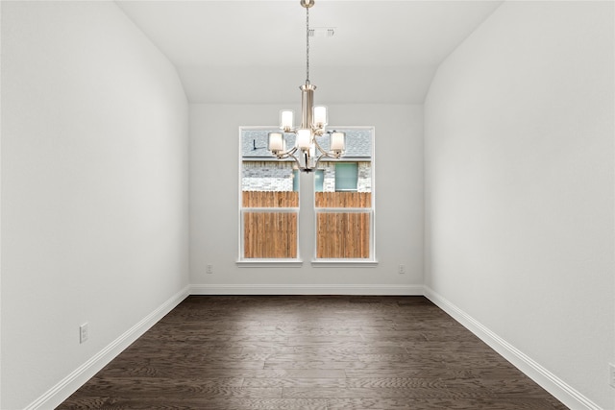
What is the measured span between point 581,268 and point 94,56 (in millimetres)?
3393

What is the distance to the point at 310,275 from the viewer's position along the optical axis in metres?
4.88

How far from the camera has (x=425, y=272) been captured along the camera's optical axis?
4.80 metres

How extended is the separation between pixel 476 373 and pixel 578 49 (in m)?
2.15

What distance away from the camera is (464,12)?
3.08 m

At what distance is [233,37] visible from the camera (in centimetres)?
356

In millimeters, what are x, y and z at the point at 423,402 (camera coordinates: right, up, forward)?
(687, -1174, 2184)

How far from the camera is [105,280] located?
2736mm

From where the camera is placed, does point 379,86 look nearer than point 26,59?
No

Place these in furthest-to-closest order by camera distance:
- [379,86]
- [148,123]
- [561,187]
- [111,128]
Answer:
[379,86], [148,123], [111,128], [561,187]

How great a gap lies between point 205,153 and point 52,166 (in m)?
2.74

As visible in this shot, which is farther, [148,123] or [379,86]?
[379,86]

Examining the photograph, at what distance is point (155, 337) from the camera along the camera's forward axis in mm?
3275

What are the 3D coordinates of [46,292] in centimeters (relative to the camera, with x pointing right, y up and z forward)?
(-148, -50, 209)

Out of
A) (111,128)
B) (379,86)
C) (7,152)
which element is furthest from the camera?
(379,86)

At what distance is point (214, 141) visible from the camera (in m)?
4.84

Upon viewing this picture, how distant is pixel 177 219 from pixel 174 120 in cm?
115

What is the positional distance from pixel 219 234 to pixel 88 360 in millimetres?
2452

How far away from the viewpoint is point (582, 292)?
207cm

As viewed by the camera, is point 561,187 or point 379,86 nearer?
point 561,187

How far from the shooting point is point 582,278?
2068 millimetres

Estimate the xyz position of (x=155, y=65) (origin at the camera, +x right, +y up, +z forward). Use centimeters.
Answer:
(-153, 140, 369)

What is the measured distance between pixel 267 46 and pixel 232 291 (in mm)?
3019
